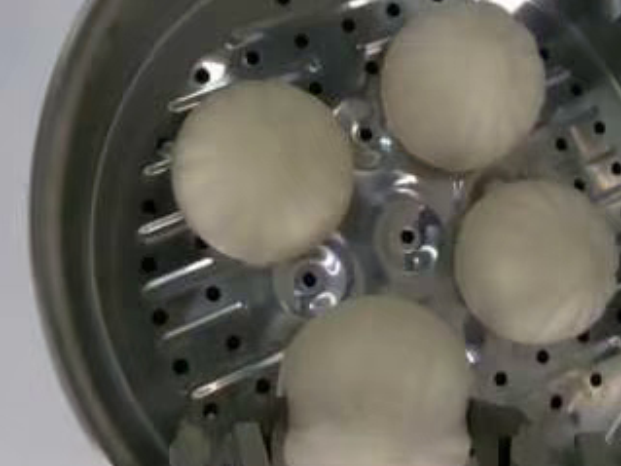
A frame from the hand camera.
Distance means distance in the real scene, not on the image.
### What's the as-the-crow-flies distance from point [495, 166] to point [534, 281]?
6.7 centimeters.

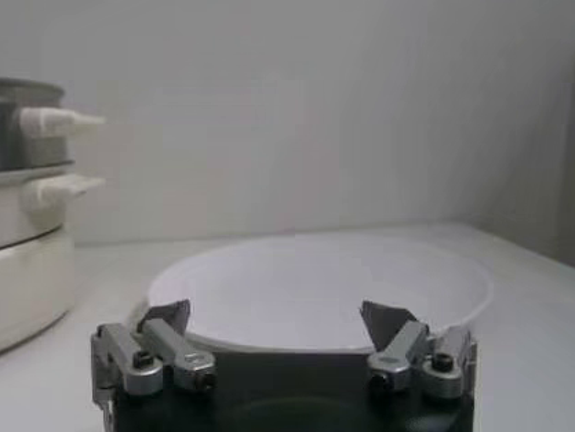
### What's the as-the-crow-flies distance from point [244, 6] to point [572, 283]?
55.5 centimeters.

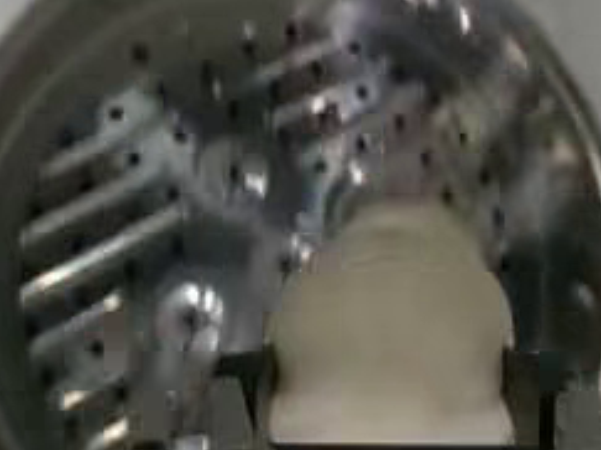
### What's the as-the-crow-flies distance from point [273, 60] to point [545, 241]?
16.4 centimeters.

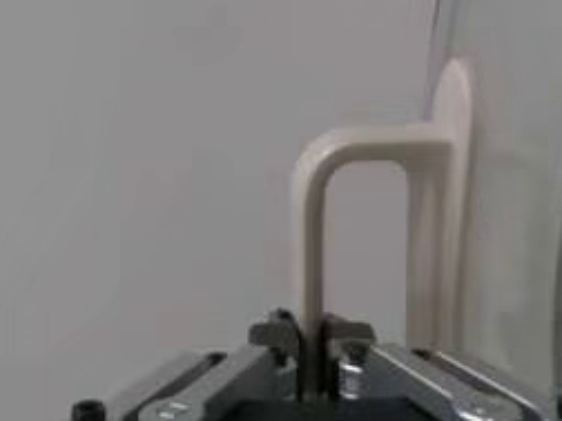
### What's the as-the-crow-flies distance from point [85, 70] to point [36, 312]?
17.4 centimeters.

